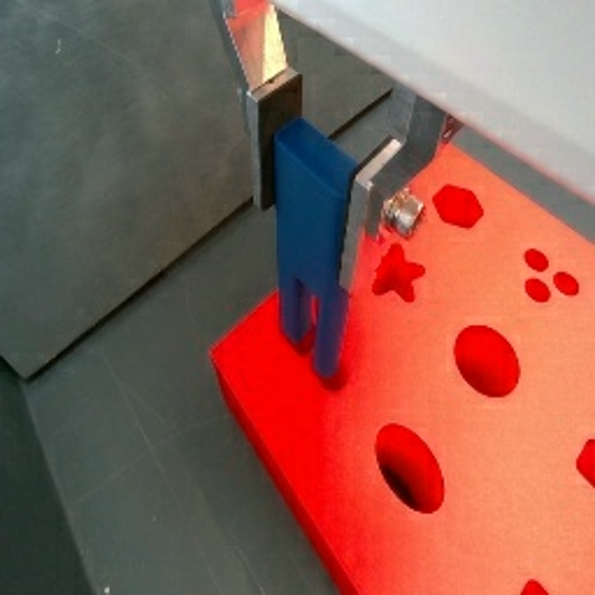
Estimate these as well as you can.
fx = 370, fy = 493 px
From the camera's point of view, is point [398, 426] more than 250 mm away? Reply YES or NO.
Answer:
NO
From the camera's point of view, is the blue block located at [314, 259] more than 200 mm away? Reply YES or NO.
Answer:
NO
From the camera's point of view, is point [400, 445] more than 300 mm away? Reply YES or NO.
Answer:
NO
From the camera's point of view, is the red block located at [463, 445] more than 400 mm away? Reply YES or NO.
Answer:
NO
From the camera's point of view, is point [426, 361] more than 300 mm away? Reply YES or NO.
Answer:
NO
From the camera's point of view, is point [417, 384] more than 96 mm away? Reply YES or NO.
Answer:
YES
